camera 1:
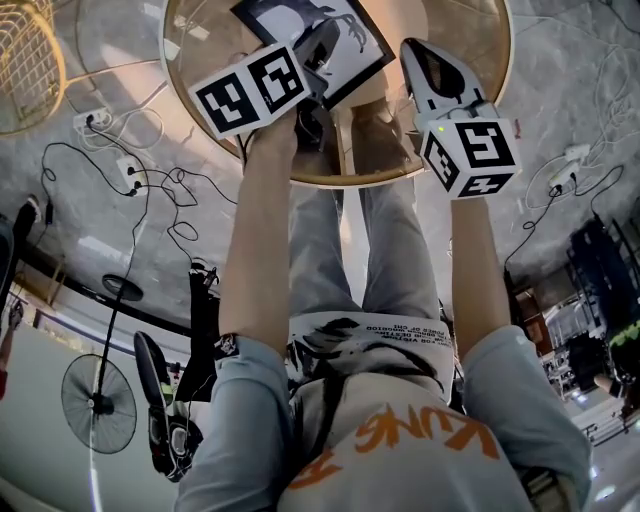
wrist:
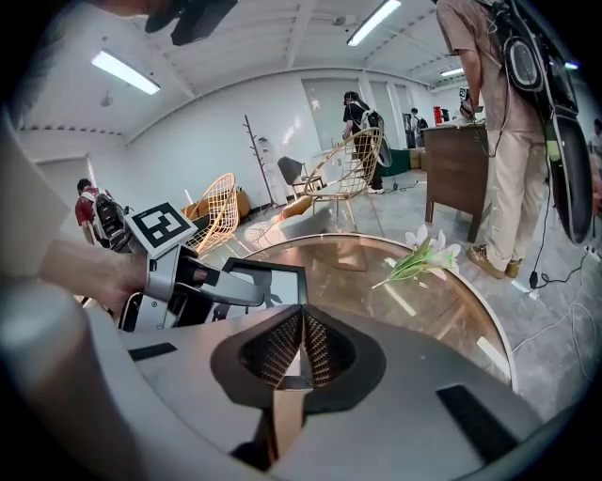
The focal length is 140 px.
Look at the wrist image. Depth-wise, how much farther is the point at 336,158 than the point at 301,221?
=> ~1.53 meters
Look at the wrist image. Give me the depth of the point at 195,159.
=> ~2.31 meters
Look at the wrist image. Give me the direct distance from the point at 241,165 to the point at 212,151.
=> ~0.69 meters
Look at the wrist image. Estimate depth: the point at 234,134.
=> ~2.32 meters
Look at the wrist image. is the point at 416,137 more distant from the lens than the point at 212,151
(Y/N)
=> Y
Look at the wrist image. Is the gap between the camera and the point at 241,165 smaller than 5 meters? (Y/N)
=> Y
